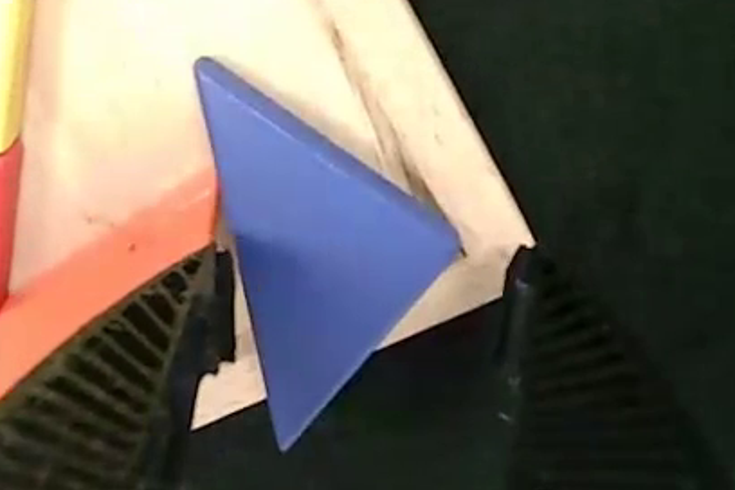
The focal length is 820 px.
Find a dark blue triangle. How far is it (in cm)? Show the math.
Pixel: (319, 242)
Edge pixels: (238, 255), (429, 209)
Size in the image = √((429 − 238)² + (255 − 209)²) = 196 px
Physical size ≈ 3.2 cm
Depth = focal length × physical size ÷ size in the image = 820 × 3.2 ÷ 196 = 13.4 cm
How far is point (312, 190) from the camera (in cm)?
12.9
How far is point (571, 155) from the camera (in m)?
0.134
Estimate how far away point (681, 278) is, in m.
0.144
